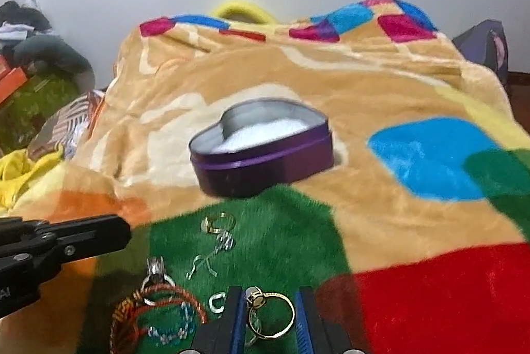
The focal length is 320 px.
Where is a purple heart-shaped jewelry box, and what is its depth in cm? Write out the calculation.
Location: (239, 174)
Edges: (193, 166), (328, 122)
Apparent span = sqrt((328 - 193)^2 + (166 - 122)^2) = 142 px
True span: about 9.7 cm
Depth = focal length * true span / apparent span = 320 * 9.7 / 142 = 21.9 cm
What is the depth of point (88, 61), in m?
1.466
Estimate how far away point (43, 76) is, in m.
1.292
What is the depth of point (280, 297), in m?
0.153
